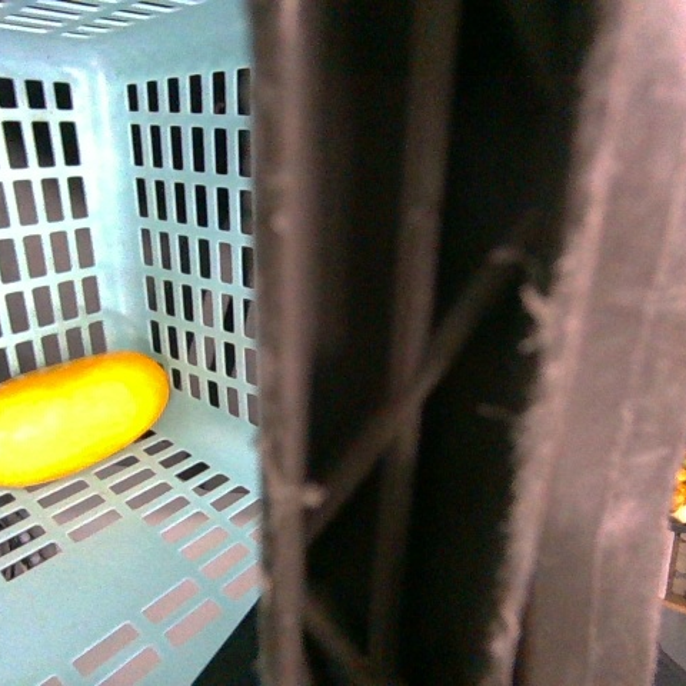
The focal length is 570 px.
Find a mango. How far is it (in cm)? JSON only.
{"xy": [57, 418], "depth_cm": 29.1}
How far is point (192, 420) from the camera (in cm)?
34.4
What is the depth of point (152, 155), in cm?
30.7
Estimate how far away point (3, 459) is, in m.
0.28
